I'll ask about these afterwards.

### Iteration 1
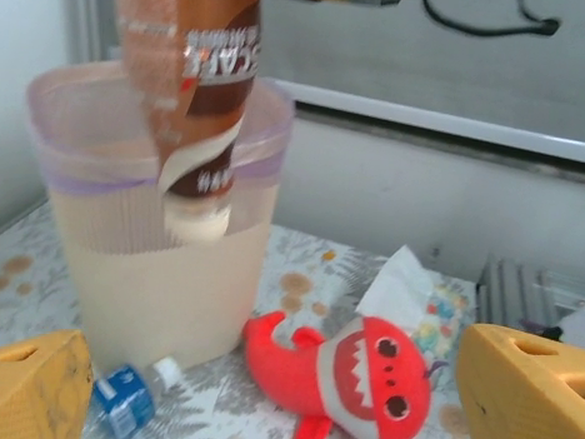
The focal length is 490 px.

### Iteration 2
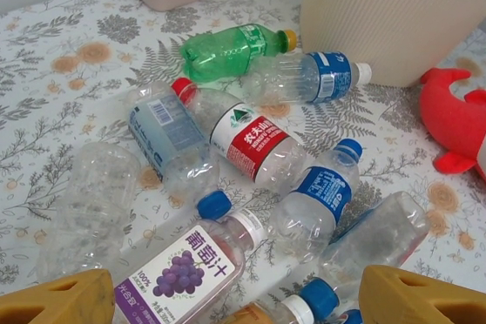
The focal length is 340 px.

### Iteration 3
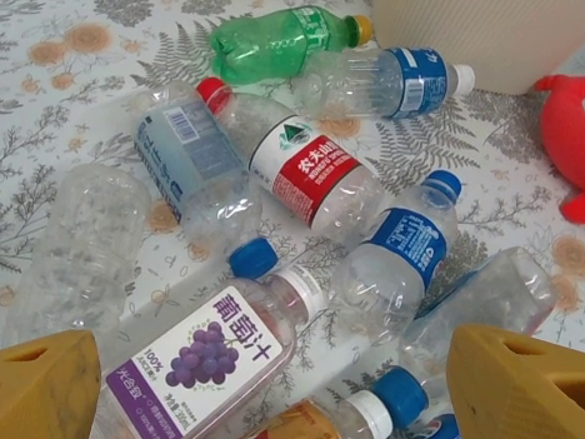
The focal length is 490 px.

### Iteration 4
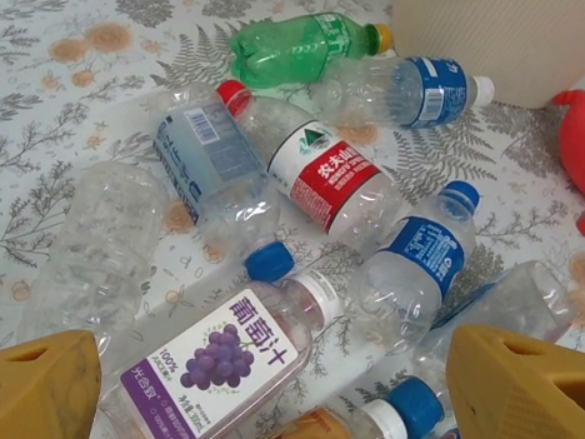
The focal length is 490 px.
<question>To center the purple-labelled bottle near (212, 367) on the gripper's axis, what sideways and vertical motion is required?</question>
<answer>Left by 3.3 cm, then down by 15.5 cm.</answer>
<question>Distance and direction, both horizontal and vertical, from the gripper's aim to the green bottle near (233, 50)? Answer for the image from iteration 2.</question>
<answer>Left by 0.1 cm, then up by 0.8 cm.</answer>
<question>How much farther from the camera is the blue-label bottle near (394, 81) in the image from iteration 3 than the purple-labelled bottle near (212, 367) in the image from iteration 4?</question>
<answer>14.7 cm.</answer>
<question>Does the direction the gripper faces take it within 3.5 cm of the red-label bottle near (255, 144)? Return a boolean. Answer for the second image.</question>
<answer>False</answer>
